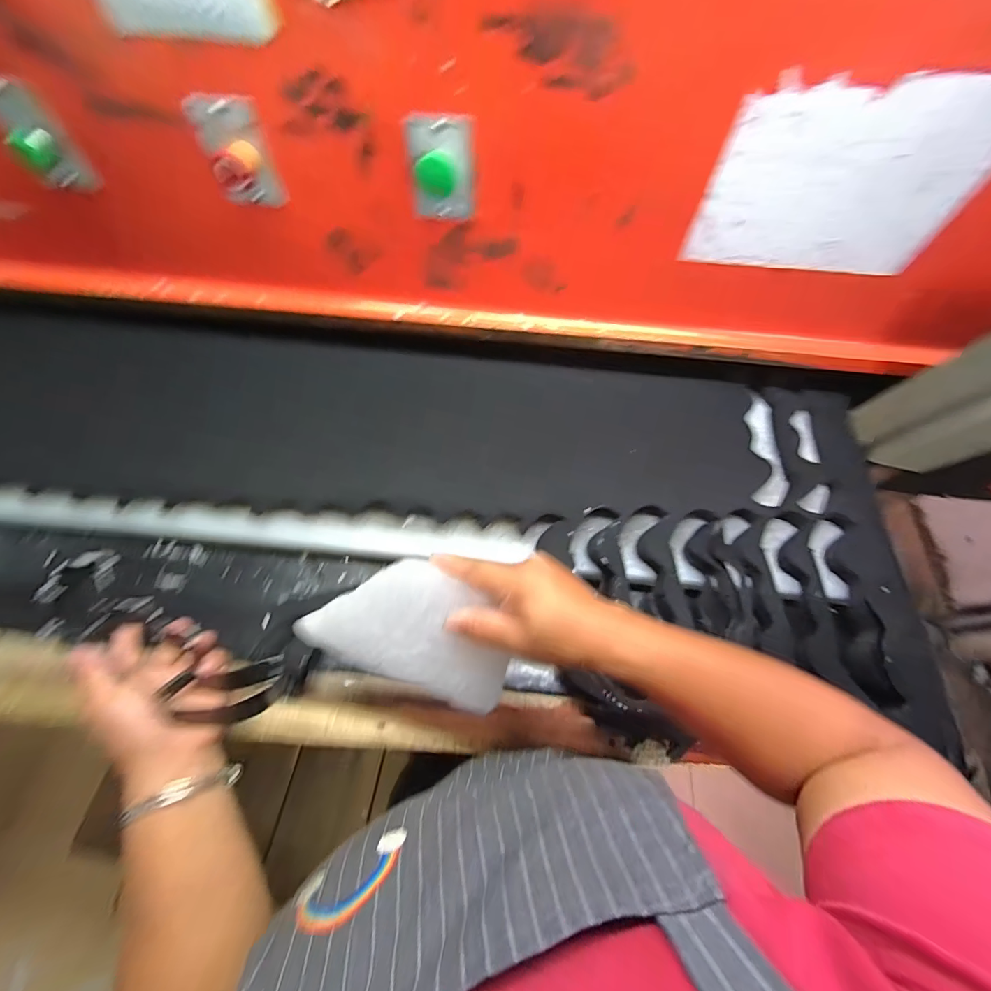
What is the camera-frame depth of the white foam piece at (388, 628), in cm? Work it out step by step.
Edge pixels: (294, 623), (499, 703)
Real size parallel to the image plane ≈ 18.5 cm
Size in pixels = sqrt((499 - 294)^2 + (703 - 623)^2) = 220 px
Focal length ≈ 420 px
Distance from the camera = focal length * real size / size in pixels = 420 * 18.5 / 220 = 35.3 cm
